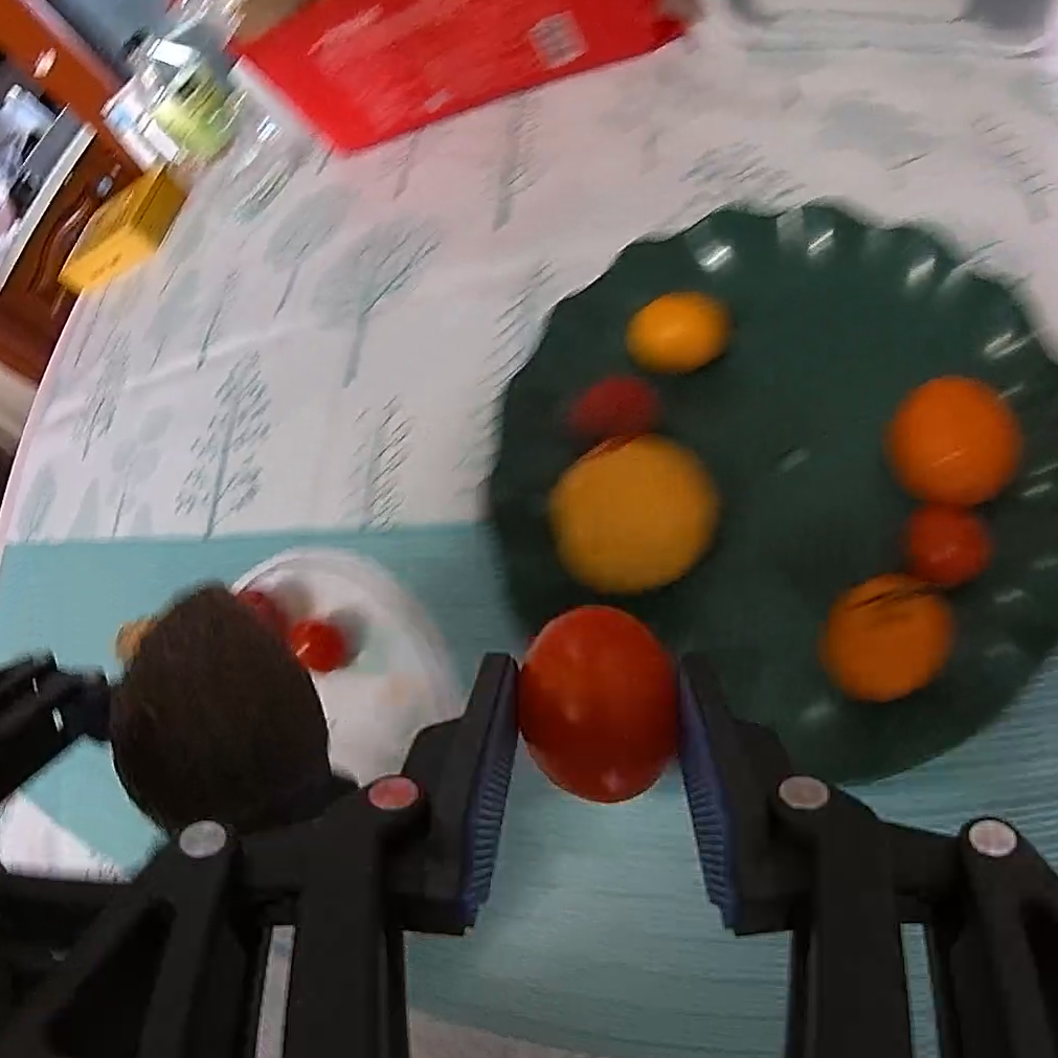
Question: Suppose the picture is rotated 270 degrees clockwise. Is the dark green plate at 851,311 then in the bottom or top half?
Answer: Top.

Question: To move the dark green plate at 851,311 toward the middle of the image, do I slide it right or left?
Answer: Left.

